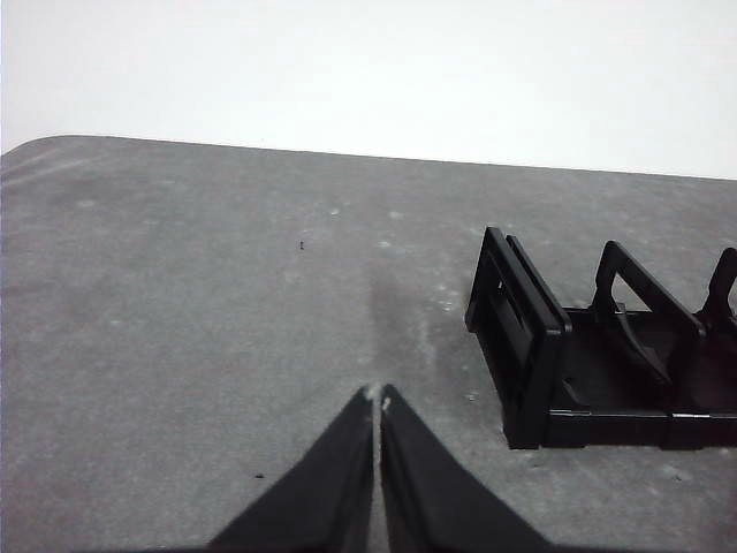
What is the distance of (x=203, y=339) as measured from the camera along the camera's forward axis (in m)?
0.34

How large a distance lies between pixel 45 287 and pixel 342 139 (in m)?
0.42

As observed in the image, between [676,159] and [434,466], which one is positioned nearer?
[434,466]

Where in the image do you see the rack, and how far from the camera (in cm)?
[599,358], 35.1 cm

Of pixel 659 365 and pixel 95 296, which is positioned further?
pixel 95 296

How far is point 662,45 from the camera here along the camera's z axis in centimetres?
65.1

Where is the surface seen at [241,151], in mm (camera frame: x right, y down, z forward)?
(-176, -164, 681)

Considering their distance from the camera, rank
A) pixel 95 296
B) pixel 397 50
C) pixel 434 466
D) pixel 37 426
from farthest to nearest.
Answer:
pixel 397 50, pixel 95 296, pixel 37 426, pixel 434 466

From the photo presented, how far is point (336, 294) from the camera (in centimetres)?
40.3

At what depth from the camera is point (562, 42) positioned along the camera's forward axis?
0.65 m

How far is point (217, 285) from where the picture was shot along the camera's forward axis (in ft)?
1.31

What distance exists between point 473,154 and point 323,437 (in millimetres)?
664

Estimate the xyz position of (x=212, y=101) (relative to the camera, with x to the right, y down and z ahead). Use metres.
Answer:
(-0.209, -0.223, 0.667)

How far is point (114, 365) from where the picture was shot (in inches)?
12.31

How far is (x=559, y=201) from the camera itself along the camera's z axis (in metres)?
0.62

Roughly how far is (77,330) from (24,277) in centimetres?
9.0

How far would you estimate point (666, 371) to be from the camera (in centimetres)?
29.4

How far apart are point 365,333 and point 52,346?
0.20 meters
